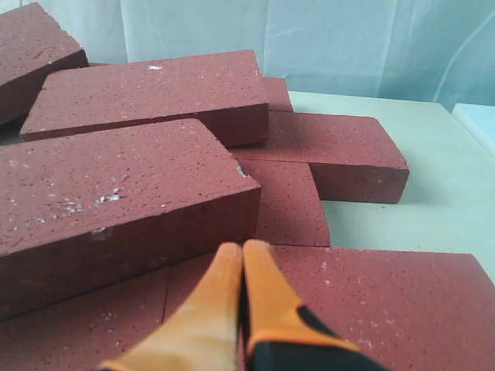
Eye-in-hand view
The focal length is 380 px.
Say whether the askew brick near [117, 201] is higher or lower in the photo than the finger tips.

higher

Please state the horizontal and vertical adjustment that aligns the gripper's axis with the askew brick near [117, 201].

8.2cm to the left, 3.4cm down

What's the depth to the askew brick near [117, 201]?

24.8cm

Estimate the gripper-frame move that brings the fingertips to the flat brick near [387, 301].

10.0cm to the right, 10.7cm down, 11.5cm forward

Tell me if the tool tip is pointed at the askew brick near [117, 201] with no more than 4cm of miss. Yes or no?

no

